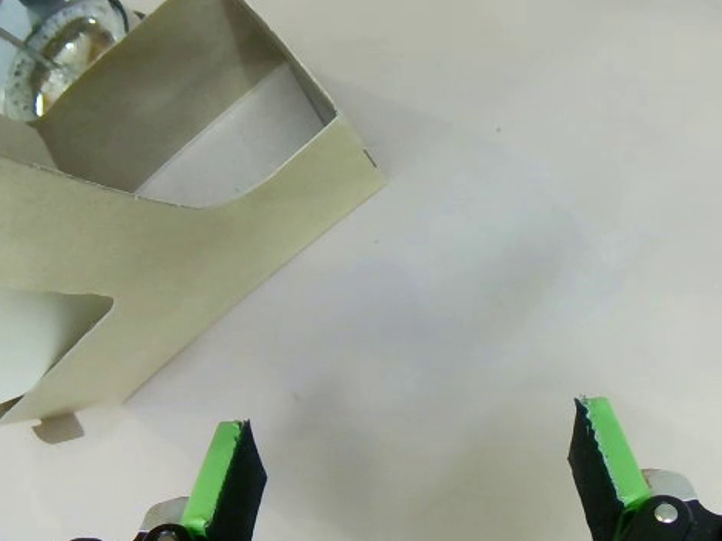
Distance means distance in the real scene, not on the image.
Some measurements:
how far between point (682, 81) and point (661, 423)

16.2 centimetres

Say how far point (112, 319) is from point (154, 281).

2.3 centimetres

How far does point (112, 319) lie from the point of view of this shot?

19.6 centimetres

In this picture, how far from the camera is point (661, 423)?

21.6 centimetres

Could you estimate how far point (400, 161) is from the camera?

25.1 centimetres

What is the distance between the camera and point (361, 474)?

24.3 centimetres

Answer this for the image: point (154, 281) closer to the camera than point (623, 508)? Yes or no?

no

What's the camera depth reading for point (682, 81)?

22.6 centimetres

